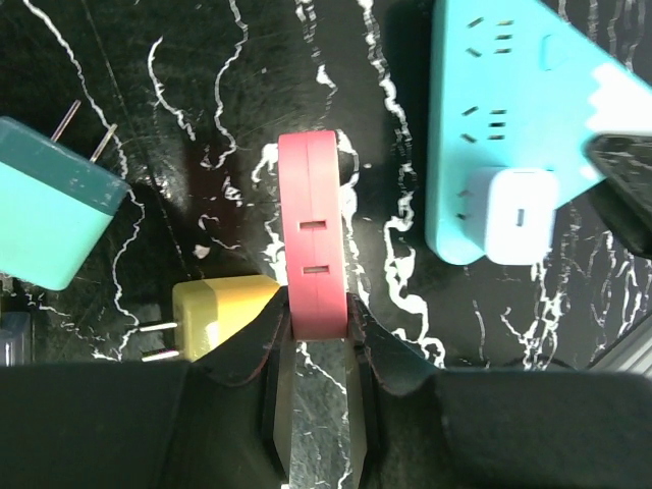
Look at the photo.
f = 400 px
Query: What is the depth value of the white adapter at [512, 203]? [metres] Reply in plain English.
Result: The white adapter at [512, 203] lies at roughly 0.170 m from the camera.
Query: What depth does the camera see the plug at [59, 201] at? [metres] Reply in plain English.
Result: The distance from the camera to the plug at [59, 201] is 0.127 m.
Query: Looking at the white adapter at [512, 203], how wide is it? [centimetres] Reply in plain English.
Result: The estimated width of the white adapter at [512, 203] is 4.1 cm.
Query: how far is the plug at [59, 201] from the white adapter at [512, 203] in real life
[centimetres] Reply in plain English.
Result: The Euclidean distance from the white adapter at [512, 203] to the plug at [59, 201] measures 17.2 cm.
